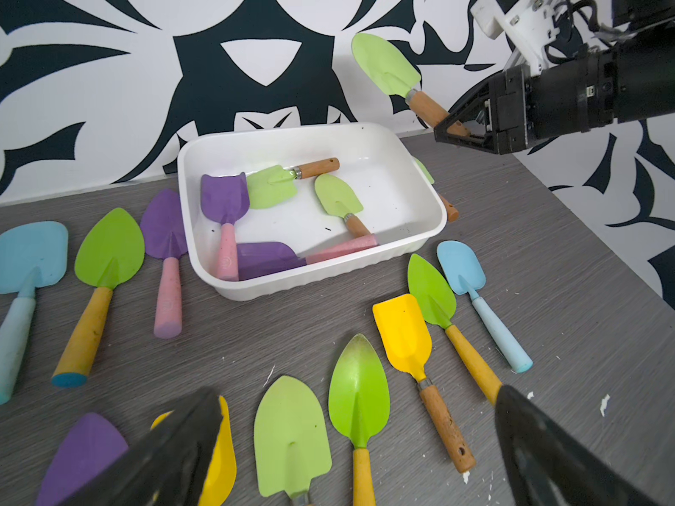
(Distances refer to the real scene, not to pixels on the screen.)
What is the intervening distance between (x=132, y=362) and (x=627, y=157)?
2.898 ft

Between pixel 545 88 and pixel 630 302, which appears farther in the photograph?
pixel 630 302

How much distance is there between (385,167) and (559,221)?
386 mm

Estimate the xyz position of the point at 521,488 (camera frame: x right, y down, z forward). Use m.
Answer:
(0.052, 0.062, 0.080)

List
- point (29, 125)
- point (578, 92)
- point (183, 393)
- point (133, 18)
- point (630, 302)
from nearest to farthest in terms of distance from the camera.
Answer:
point (578, 92), point (183, 393), point (133, 18), point (29, 125), point (630, 302)

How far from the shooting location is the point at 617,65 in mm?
197

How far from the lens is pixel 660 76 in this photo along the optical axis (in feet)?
0.603

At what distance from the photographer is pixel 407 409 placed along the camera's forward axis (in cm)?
33.8

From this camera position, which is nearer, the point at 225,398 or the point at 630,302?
the point at 225,398

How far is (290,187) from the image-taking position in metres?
0.474

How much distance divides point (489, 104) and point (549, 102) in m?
0.047

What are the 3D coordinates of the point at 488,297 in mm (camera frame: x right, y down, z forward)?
(242, 65, 444)

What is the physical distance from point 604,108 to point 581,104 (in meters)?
0.016

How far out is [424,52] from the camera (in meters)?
0.552

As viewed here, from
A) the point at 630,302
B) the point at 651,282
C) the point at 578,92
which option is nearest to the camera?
the point at 578,92

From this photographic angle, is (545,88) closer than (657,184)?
Yes

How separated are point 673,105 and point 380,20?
423 mm

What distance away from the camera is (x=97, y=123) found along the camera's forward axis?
40.3 centimetres

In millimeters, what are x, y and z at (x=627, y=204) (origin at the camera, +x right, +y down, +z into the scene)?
(608, -95, 560)

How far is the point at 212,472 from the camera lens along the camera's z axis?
277 millimetres

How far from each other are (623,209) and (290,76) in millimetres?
721

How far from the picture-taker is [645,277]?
0.572 m

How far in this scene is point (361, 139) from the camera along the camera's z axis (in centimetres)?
52.0
